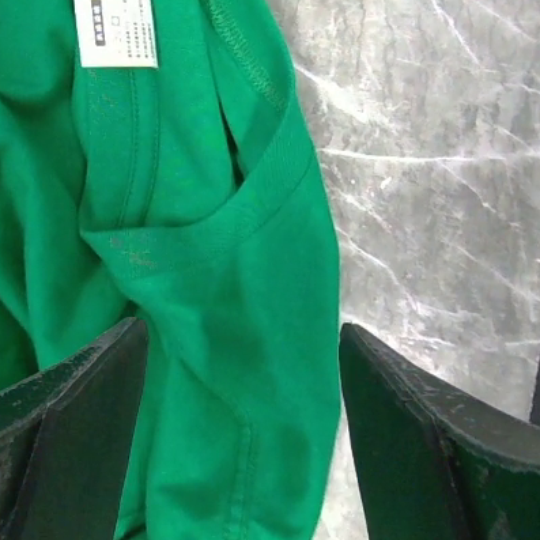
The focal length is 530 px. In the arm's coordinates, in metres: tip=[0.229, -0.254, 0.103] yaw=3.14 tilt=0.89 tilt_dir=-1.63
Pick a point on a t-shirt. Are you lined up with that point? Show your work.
T-shirt: pixel (21, 197)
Going straight down, the gripper lands at: (243, 319)
Error right in the image ~ -0.079 m
Error up in the image ~ 0.045 m
Image right, in the arm's axes = (cos(yaw), sin(yaw)) = (cos(3.14), sin(3.14)) = (-1.000, 0.002)
Image up, in the arm's axes = (-sin(yaw), cos(yaw)) = (-0.002, -1.000)
Move = error right * image right + error up * image up = -0.079 * (-1.000, 0.002) + 0.045 * (-0.002, -1.000) = (0.079, -0.045) m
New position = tip + move = (0.229, -0.254) + (0.079, -0.045) = (0.308, -0.299) m
Length of the move = sqrt(0.079**2 + (-0.045)**2) = 0.091 m
Lined up (within 0.02 m)? 0.091 >= 0.02, so no
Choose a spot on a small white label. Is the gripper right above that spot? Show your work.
Small white label: pixel (110, 6)
Going straight down, the gripper lands at: (243, 319)
Error right in the image ~ -0.048 m
Error up in the image ~ 0.115 m
Image right, in the arm's axes = (cos(yaw), sin(yaw)) = (cos(3.14), sin(3.14)) = (-1.000, 0.002)
Image up, in the arm's axes = (-sin(yaw), cos(yaw)) = (-0.002, -1.000)
Move = error right * image right + error up * image up = -0.048 * (-1.000, 0.002) + 0.115 * (-0.002, -1.000) = (0.048, -0.115) m
New position = tip + move = (0.229, -0.254) + (0.048, -0.115) = (0.277, -0.369) m
Length of the move = sqrt(0.048**2 + (-0.115)**2) = 0.125 m
Lined up (within 0.02 m)? 0.125 >= 0.02, so no
